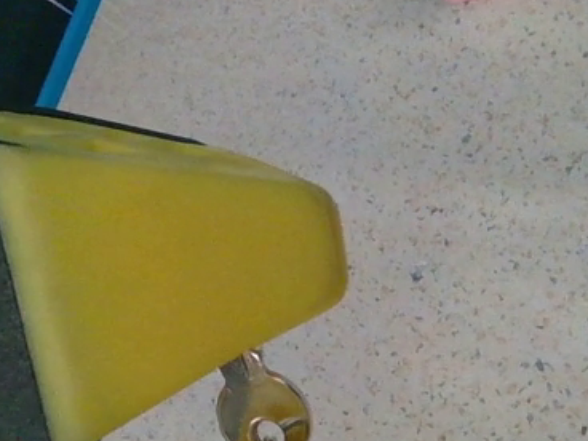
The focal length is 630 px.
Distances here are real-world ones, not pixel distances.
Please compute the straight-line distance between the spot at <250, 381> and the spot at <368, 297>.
237 millimeters.
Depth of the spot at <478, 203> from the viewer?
301 millimeters.
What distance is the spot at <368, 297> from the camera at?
319 millimeters.
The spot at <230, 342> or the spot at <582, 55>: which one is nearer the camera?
The spot at <230, 342>.
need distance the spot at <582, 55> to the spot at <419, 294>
132 millimeters.
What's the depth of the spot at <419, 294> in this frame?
302 millimeters.
